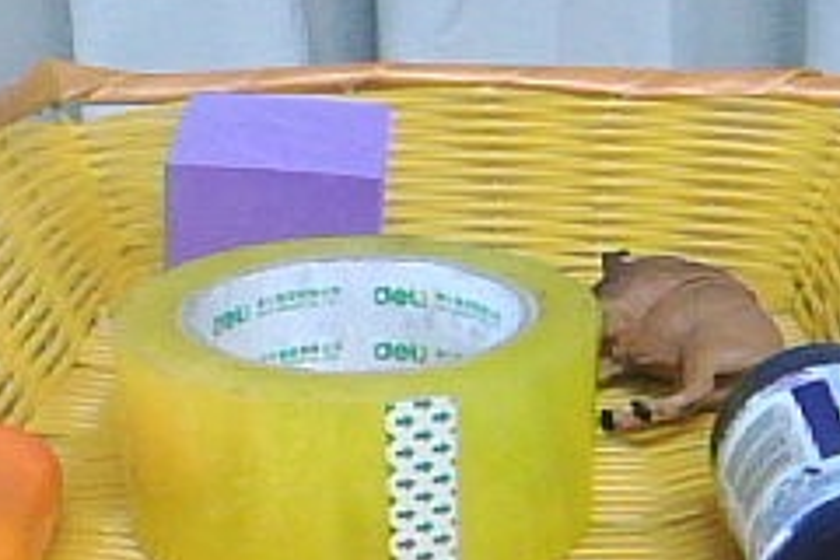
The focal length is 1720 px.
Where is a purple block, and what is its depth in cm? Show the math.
Pixel: (264, 169)
Edges: (169, 180), (383, 180)
Size in the image = 383 - 169 = 214 px
Actual size ~ 5.8 cm
Depth = focal length * actual size / size in the image = 1720 * 5.8 / 214 = 46.6 cm
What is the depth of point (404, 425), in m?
0.341
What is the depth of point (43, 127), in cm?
53.6
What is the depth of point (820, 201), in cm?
55.7
